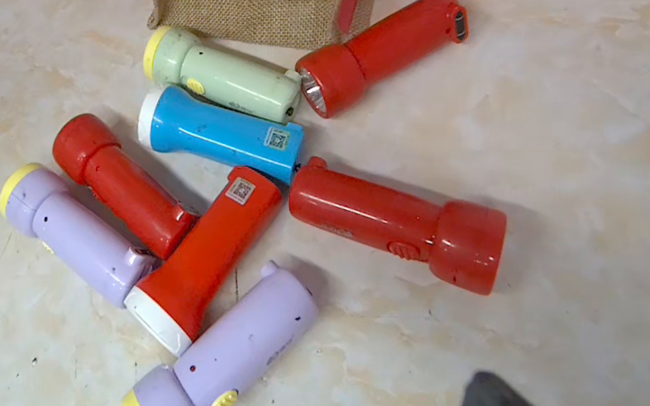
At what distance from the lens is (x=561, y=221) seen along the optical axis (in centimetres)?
38.9

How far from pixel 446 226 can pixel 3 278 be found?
30.8 cm

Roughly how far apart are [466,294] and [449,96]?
5.17 inches

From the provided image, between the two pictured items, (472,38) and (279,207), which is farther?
(472,38)

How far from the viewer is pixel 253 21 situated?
1.428 ft

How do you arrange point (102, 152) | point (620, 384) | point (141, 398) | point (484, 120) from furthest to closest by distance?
1. point (484, 120)
2. point (102, 152)
3. point (620, 384)
4. point (141, 398)

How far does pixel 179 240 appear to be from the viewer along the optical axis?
365mm

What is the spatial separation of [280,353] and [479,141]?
18.9cm

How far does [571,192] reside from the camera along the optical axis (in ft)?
1.300

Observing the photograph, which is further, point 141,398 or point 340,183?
point 340,183

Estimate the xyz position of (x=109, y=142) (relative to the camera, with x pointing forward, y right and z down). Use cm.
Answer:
(38.6, -15.9, -4.0)

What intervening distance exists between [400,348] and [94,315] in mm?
199

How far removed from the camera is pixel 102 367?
364 mm

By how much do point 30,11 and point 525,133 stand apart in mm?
442

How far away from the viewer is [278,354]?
1.126 feet

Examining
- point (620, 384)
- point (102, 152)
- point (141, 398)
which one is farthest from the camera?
point (102, 152)

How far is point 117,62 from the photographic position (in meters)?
0.453

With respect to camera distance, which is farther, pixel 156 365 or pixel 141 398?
pixel 156 365

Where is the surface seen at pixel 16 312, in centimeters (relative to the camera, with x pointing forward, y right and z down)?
(37.7, -22.1, 7.5)

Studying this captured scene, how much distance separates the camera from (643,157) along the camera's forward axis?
0.403 meters

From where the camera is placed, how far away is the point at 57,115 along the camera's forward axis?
437 mm

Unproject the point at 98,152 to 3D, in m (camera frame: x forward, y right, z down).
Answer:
(0.380, -0.164, -0.032)

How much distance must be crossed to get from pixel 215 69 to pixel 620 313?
0.916 ft
